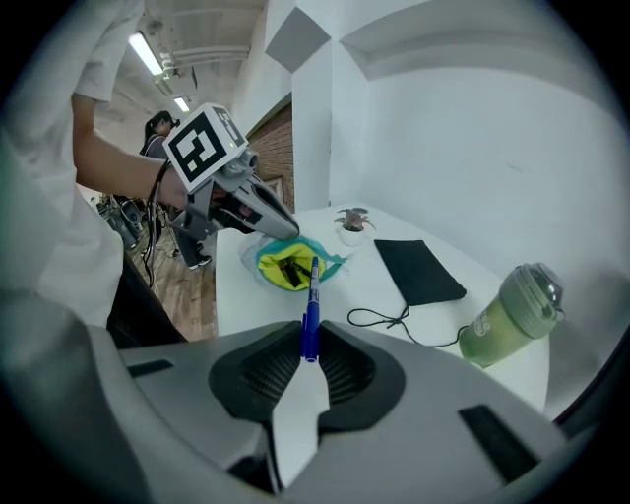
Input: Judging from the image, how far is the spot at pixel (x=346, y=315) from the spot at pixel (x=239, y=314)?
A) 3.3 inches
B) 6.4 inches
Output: B
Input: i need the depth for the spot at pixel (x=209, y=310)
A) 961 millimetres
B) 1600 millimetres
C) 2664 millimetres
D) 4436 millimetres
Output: A
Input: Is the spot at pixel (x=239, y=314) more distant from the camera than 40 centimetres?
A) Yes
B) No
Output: B
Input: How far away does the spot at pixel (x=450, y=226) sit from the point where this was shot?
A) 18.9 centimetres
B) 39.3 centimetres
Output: B
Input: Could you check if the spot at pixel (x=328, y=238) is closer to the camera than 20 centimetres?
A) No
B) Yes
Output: A
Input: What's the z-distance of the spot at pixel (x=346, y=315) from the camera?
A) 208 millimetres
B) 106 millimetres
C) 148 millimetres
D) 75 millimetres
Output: A
